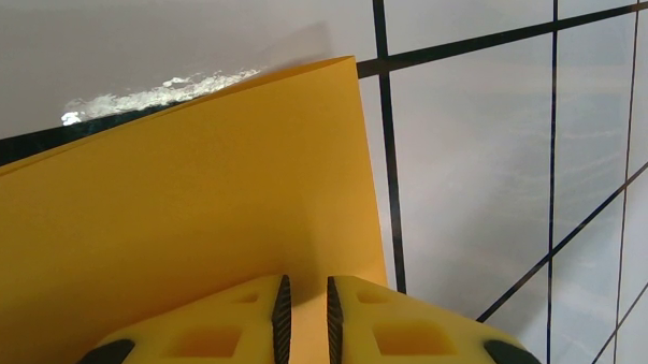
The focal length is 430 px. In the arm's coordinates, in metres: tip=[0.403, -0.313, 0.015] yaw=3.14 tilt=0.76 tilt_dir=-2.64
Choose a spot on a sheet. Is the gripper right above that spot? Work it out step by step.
Sheet: pixel (175, 202)
Going straight down, the gripper lands at: (302, 290)
Error right in the image ≈ -0.029 m
Error up in the image ≈ 0.025 m
Image right, in the arm's axes = (cos(yaw), sin(yaw)) = (cos(3.14), sin(3.14)) = (-1.000, 0.002)
Image up, in the arm's axes = (-sin(yaw), cos(yaw)) = (-0.002, -1.000)
Move = error right * image right + error up * image up = -0.029 * (-1.000, 0.002) + 0.025 * (-0.002, -1.000) = (0.029, -0.025) m
New position = tip + move = (0.403, -0.313) + (0.029, -0.025) = (0.432, -0.338) m
Distance to move = sqrt(0.029^2 + (-0.025)^2) = 0.038 m
Lined up (within 0.02 m)? 0.038 >= 0.02, so no
